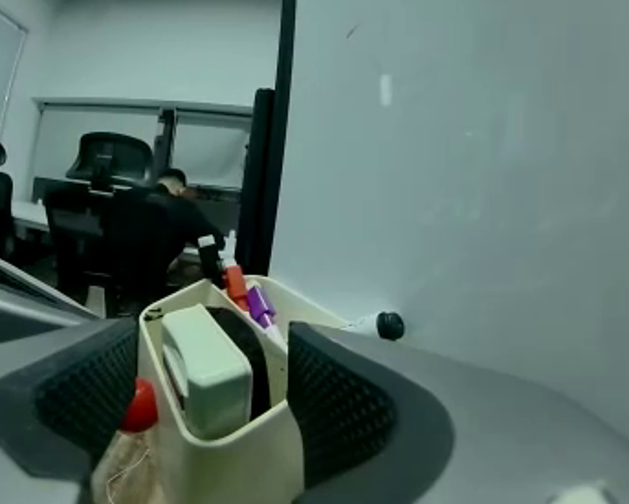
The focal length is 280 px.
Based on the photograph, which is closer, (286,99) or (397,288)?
(397,288)

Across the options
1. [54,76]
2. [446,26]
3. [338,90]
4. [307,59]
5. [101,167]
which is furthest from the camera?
[54,76]

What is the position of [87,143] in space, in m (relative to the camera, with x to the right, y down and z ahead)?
(-0.771, -0.358, 0.685)

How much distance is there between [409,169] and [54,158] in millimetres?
2787

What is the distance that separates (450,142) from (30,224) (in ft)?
6.590

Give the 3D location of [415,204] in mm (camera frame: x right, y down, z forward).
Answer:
(52, -22, 144)

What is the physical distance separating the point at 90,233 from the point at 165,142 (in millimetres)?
1434

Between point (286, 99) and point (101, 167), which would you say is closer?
point (286, 99)

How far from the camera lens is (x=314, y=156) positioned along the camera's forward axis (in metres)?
0.198

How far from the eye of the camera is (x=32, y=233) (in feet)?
4.097

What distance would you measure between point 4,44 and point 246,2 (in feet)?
6.908

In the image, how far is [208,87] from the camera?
174.4 centimetres

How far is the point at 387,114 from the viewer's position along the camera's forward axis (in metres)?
0.152

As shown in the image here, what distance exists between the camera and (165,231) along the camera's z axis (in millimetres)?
886

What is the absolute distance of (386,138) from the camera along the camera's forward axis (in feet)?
0.508

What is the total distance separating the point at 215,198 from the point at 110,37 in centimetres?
173.0

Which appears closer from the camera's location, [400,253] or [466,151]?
[466,151]

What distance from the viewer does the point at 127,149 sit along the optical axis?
73.9 cm

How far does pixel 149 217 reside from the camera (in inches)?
32.38

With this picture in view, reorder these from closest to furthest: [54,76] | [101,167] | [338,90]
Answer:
[338,90] < [101,167] < [54,76]

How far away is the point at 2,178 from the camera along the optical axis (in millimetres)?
901

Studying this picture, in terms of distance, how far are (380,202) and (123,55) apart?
8.349 ft

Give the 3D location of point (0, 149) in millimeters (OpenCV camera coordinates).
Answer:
(-1799, -531, 854)
